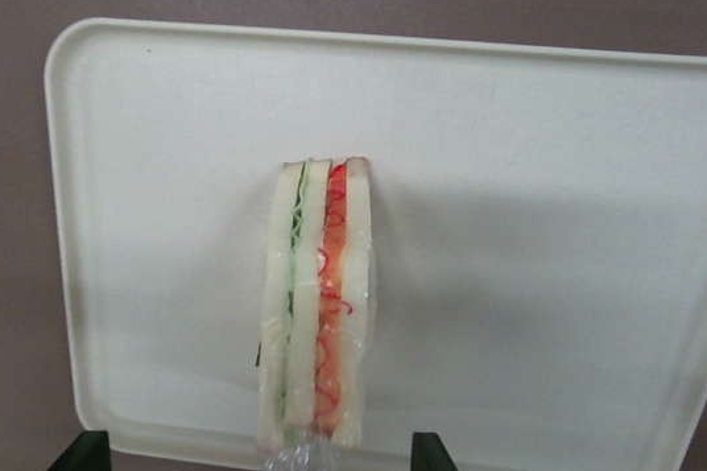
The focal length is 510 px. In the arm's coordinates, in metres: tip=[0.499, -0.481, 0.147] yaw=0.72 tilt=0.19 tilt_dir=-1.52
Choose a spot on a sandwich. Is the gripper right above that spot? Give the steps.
Sandwich: at (318, 301)
Going straight down, the gripper lands at: (291, 348)
Offset right in the picture: about 0.010 m
Offset up in the picture: about 0.016 m
Picture right, in the arm's axes = (cos(yaw), sin(yaw)) = (cos(0.72), sin(0.72)) = (0.752, 0.659)
Picture up, in the arm's axes = (-sin(yaw), cos(yaw)) = (-0.659, 0.752)
Move = offset right * picture right + offset up * picture up = 0.010 * (0.752, 0.659) + 0.016 * (-0.659, 0.752) = (-0.003, 0.019) m
New position = tip + move = (0.499, -0.481) + (-0.003, 0.019) = (0.496, -0.462) m
Distance to move = sqrt((-0.003)^2 + 0.019^2) = 0.019 m
Lined up (within 0.02 m)? 0.019 < 0.02, so yes
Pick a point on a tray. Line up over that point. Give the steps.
Tray: at (511, 215)
Going straight down, the gripper lands at: (291, 348)
Offset right in the picture: about 0.110 m
Offset up in the picture: about 0.045 m
Picture right, in the arm's axes = (cos(yaw), sin(yaw)) = (cos(0.72), sin(0.72)) = (0.752, 0.659)
Picture up, in the arm's axes = (-sin(yaw), cos(yaw)) = (-0.659, 0.752)
Move = offset right * picture right + offset up * picture up = 0.110 * (0.752, 0.659) + 0.045 * (-0.659, 0.752) = (0.053, 0.106) m
New position = tip + move = (0.499, -0.481) + (0.053, 0.106) = (0.552, -0.375) m
Distance to move = sqrt(0.053^2 + 0.106^2) = 0.119 m
Lined up before the move (within 0.02 m)? 0.119 >= 0.02, so no
